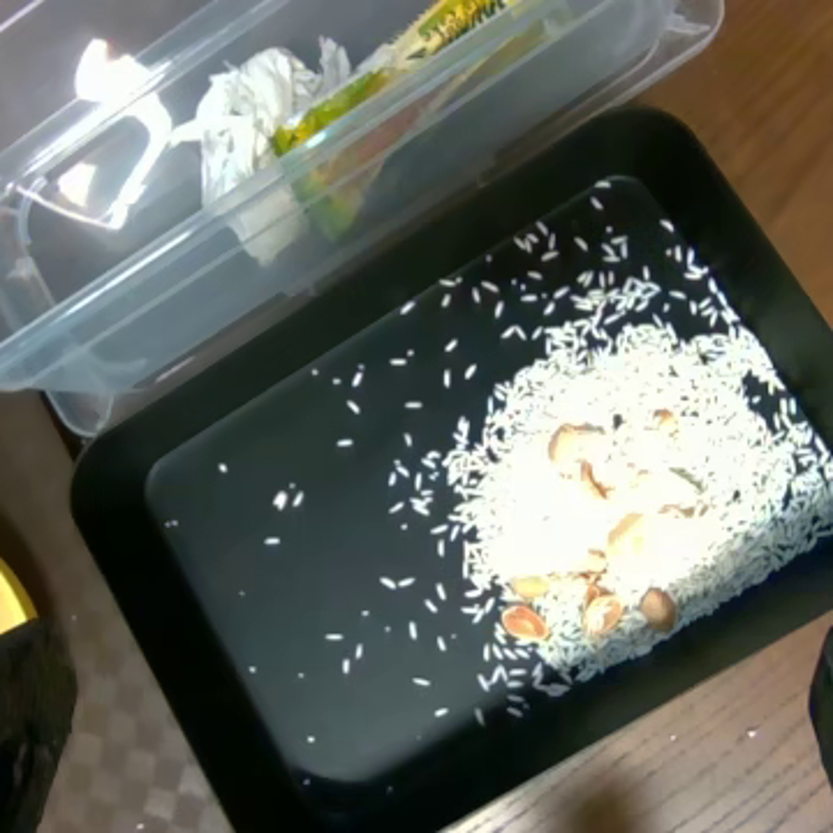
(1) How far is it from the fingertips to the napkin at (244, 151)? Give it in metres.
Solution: 0.251
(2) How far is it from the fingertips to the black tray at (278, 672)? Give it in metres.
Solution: 0.233
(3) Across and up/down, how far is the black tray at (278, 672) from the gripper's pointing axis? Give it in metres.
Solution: left 0.064; down 0.153
